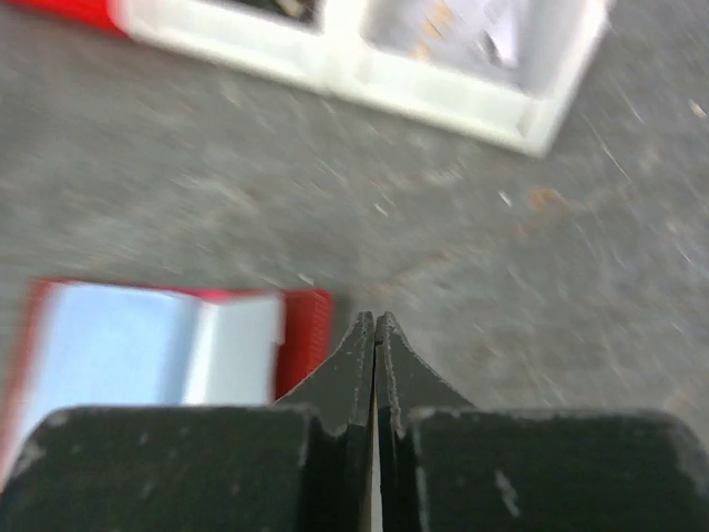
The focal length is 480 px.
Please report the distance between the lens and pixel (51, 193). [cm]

27.1

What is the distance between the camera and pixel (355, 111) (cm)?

28.5

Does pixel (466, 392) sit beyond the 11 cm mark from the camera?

Yes

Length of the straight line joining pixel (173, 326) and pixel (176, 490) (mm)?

223

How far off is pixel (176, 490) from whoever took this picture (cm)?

3.2

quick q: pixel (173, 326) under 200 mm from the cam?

No

